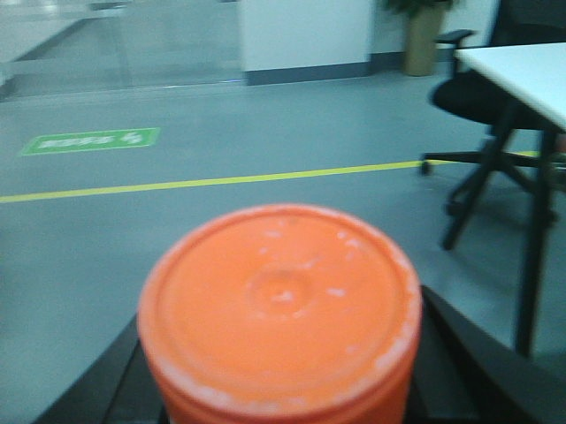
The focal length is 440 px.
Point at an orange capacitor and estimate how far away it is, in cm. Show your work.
Position in the image: (279, 305)
Opposite edges: (138, 314), (421, 314)
Span in the image = 421 - 138 = 283 px
Physical span: about 4.8 cm
Distance from the camera = focal length * physical span / span in the image = 440 * 4.8 / 283 = 7.5 cm
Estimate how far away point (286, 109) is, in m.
2.97
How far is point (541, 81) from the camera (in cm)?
111.8
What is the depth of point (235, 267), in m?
0.08
